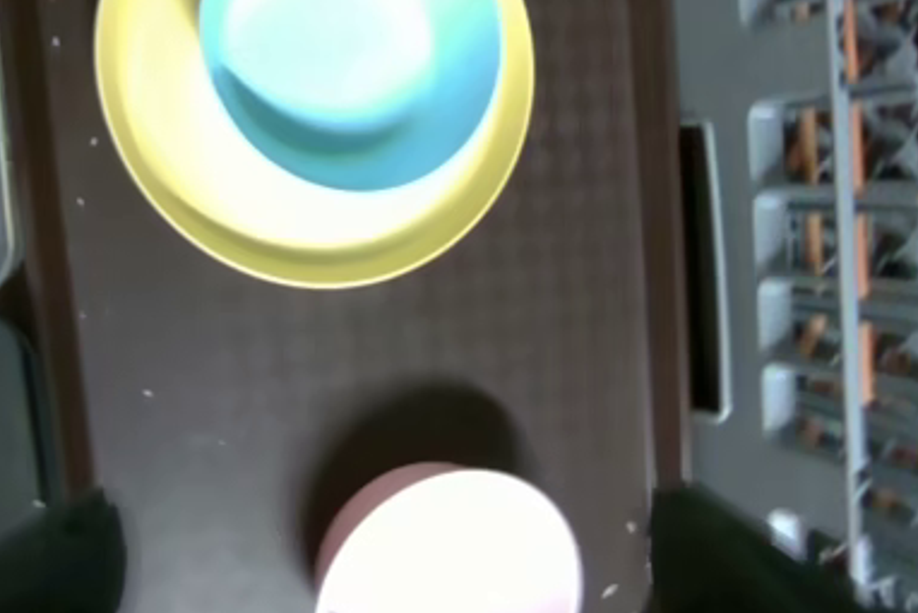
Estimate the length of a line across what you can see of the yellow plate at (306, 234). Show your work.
Physical size ≈ 18.8 cm
Edges: (97, 60), (532, 60)
Size in the image = 532 - 97 = 435 px
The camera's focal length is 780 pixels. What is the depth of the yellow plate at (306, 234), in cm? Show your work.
Depth = focal length · physical size / size in the image = 780 · 18.8 / 435 = 33.7 cm
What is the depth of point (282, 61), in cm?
32.9
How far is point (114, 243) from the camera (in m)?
0.319
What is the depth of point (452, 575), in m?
0.370
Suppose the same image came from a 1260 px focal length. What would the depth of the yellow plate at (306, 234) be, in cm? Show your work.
Depth = focal length · physical size / size in the image = 1260 · 18.8 / 435 = 54.5 cm
